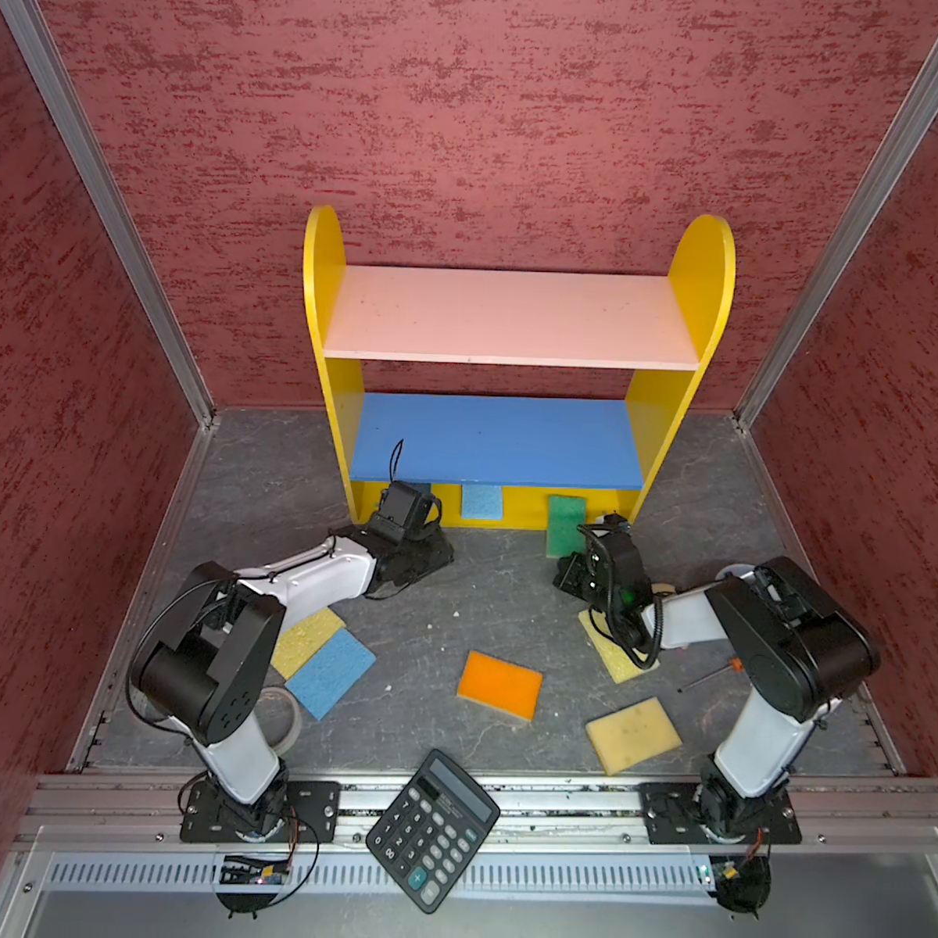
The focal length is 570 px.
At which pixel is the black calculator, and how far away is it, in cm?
(426, 840), 71.4 cm
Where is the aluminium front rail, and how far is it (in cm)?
(531, 816), 76.4 cm
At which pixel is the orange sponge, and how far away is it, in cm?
(496, 683), 85.7 cm
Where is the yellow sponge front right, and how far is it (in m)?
(624, 739), 0.805 m
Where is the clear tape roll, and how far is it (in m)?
(298, 719), 0.817 m
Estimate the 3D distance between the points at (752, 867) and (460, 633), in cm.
48.3
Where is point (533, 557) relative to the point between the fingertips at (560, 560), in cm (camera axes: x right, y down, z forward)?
-4.7, -0.4, 1.0
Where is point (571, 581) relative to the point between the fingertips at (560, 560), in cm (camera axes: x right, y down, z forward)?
-0.3, 1.4, -10.6
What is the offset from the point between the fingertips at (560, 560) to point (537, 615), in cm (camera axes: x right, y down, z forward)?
-5.0, 8.1, -6.0
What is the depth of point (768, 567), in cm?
57.5
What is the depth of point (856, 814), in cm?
76.9
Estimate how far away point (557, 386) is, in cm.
121.9
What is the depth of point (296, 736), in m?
0.807
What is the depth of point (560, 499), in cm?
105.3
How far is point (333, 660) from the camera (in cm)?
87.6
